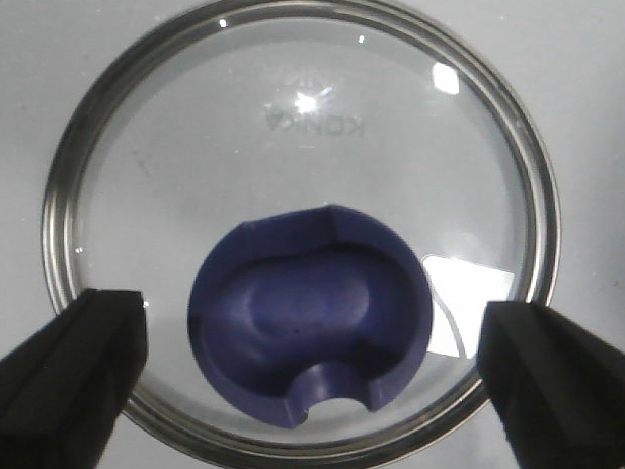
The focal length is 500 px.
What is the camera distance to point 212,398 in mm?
197

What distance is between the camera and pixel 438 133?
0.17 metres

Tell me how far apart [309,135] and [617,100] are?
0.11 metres

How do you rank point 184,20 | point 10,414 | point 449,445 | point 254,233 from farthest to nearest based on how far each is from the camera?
point 449,445 → point 184,20 → point 254,233 → point 10,414

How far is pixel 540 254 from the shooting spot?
17.8 centimetres

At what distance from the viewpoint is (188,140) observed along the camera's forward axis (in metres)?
0.17

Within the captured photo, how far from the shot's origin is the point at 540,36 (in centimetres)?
16.5

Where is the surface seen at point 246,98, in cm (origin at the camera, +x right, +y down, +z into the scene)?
(-2.2, -4.6, 16.8)

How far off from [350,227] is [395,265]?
0.054 ft

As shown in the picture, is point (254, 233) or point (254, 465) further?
point (254, 465)

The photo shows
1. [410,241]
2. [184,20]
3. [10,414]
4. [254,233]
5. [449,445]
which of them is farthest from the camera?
[449,445]

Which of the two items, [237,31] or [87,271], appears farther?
[87,271]

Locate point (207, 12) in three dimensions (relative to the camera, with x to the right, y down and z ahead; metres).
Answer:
(-0.034, -0.072, 0.159)

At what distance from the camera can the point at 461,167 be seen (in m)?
0.17

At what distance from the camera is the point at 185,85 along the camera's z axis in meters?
0.17

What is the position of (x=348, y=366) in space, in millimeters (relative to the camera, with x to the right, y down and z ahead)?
(10, 36, 137)

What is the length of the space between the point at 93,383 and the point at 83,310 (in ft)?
0.06

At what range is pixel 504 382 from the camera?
0.09 m

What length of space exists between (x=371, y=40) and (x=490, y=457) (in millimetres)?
170

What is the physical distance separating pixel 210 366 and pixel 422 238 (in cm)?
9.1

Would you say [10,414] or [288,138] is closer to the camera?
[10,414]

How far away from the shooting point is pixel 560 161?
17.6 centimetres

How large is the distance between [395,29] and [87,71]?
103mm
